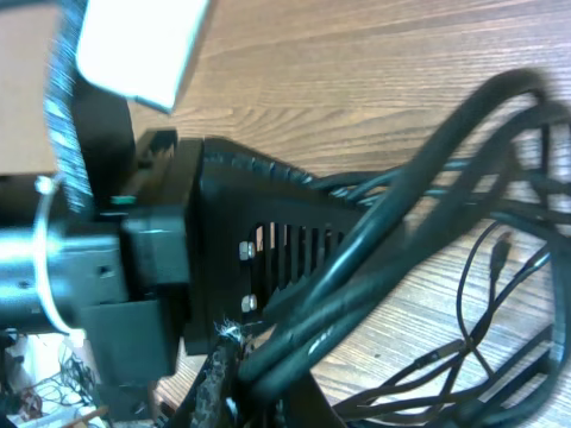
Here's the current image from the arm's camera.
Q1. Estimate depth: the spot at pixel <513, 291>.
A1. Its depth is about 34.1 cm.

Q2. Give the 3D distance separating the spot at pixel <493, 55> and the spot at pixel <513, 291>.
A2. I'd say 21.3 cm.

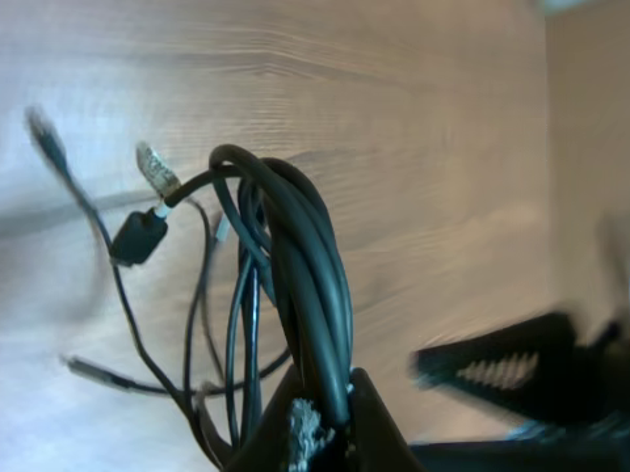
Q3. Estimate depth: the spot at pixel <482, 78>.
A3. Its depth is about 68.1 cm.

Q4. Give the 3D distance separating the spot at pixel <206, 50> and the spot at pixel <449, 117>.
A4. I'd say 38.0 cm.

